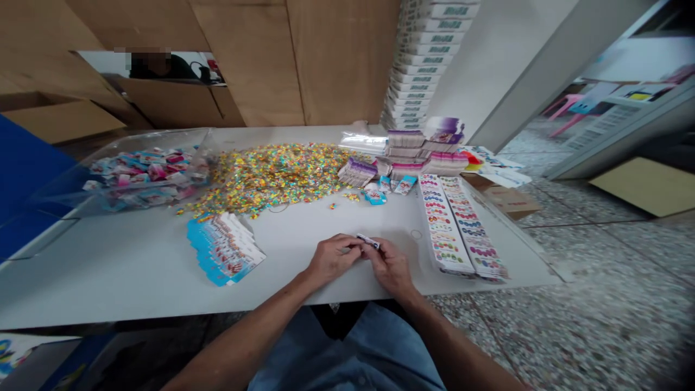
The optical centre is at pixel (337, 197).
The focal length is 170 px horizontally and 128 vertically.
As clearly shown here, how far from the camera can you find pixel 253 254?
41.0 centimetres

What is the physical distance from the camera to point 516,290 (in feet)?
3.111

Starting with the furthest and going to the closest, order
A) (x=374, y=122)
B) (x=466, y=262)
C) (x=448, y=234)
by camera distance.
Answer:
1. (x=374, y=122)
2. (x=448, y=234)
3. (x=466, y=262)

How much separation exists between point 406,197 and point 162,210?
76.2 cm

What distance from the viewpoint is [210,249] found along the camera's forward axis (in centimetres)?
41.1

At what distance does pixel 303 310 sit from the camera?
422 mm

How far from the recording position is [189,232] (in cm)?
44.7

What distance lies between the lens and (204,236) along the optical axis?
43.5 centimetres

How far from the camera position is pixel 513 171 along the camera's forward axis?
938mm

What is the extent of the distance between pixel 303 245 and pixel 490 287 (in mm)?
443

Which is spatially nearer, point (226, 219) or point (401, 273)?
point (401, 273)

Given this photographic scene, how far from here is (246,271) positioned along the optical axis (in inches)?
15.07

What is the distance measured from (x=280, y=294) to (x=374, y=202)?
0.376 meters

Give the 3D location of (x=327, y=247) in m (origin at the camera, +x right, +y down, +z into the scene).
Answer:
(-0.019, 0.124, 0.325)

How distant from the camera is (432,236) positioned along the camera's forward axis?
398mm

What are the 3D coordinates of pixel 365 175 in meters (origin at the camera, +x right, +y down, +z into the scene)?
(0.089, -0.093, 0.556)

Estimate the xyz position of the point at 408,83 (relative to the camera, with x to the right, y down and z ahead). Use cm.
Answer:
(26.7, -57.3, 65.1)

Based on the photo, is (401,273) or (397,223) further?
(397,223)

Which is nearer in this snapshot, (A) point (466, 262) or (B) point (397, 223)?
(A) point (466, 262)

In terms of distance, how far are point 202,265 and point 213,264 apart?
2.3 cm

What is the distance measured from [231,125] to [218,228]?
0.994 meters

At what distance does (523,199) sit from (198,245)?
5.854 feet

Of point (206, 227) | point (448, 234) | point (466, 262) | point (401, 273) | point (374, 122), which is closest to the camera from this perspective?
point (401, 273)
